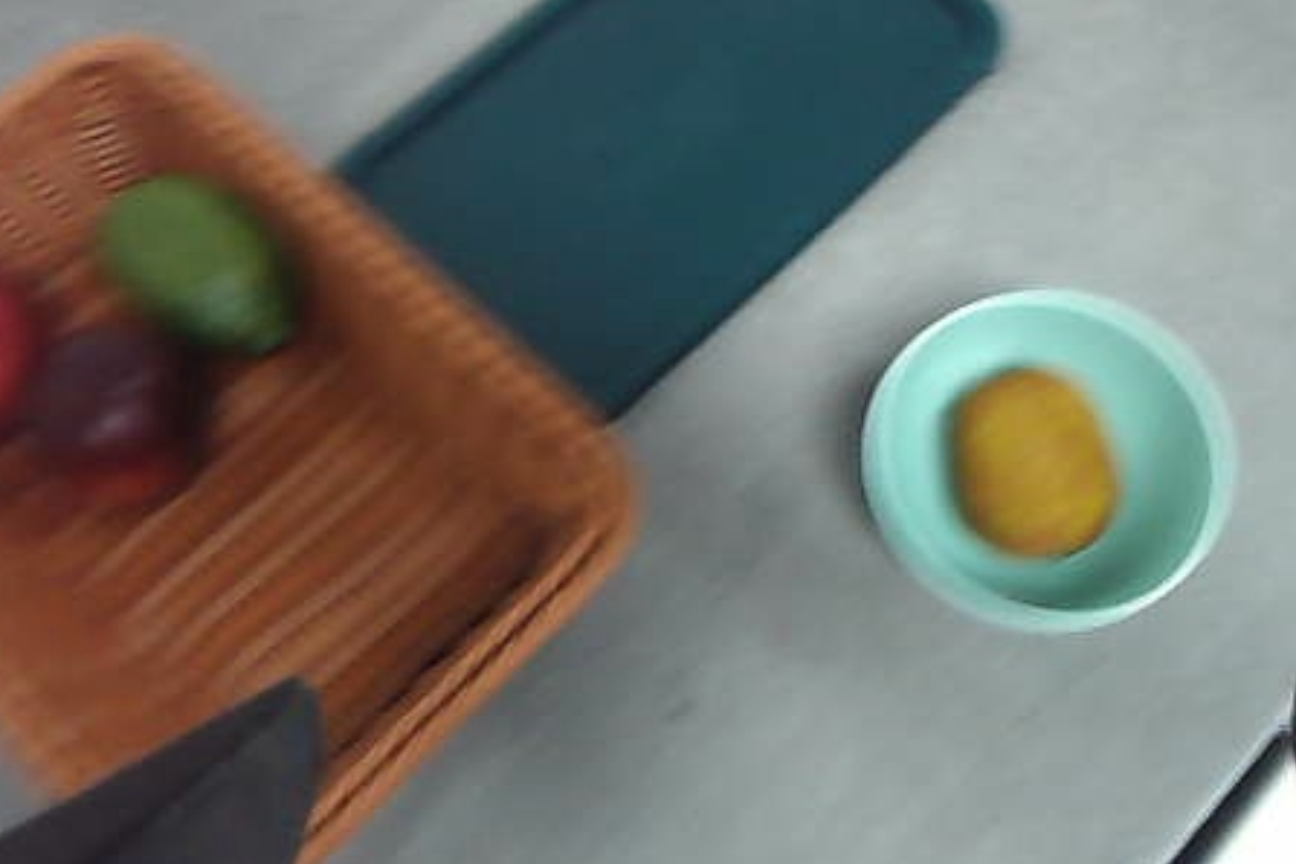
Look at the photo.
Query: Tell me the width of the teal bowl in the real world.
Result: ~123 millimetres
Query: Tell me the width of the green fruit at (184, 244) in the real world.
Result: ~48 millimetres
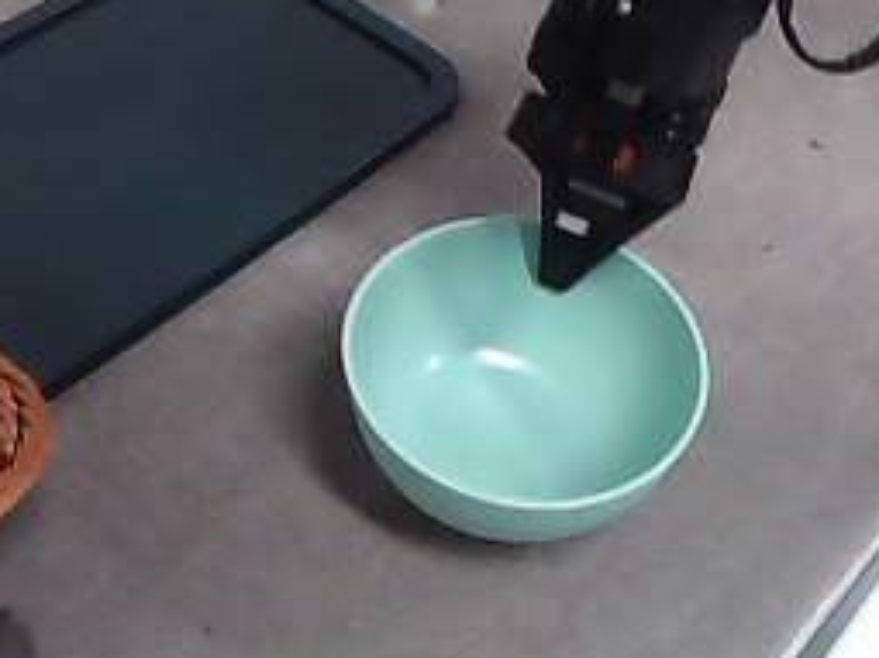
Query: Tell me the width of the bowl in the real world.
Result: ~123 millimetres
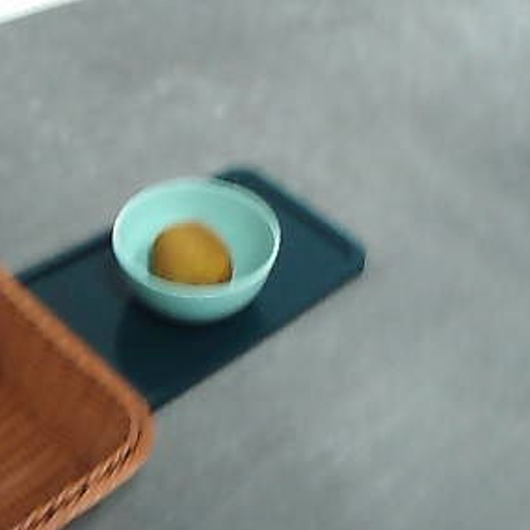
Query: Tell me the width of the teal-green bowl in the real world.
Result: ~122 millimetres
